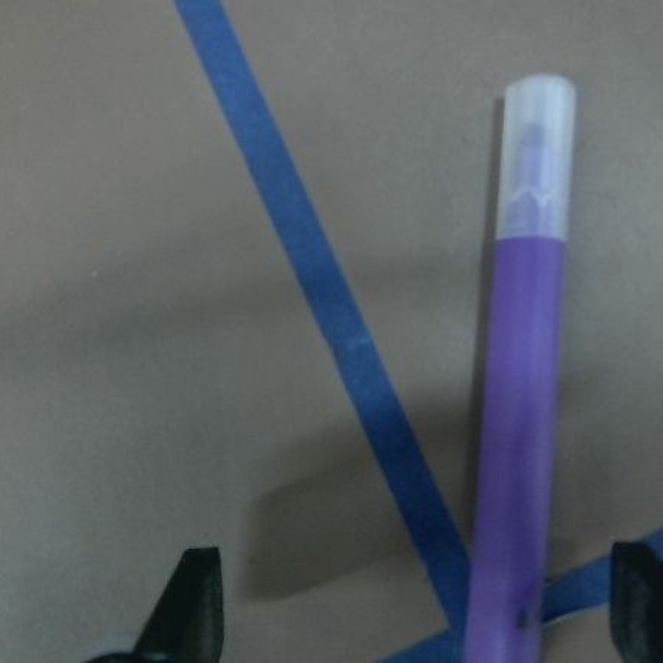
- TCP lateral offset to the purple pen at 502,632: right by 1.7 centimeters
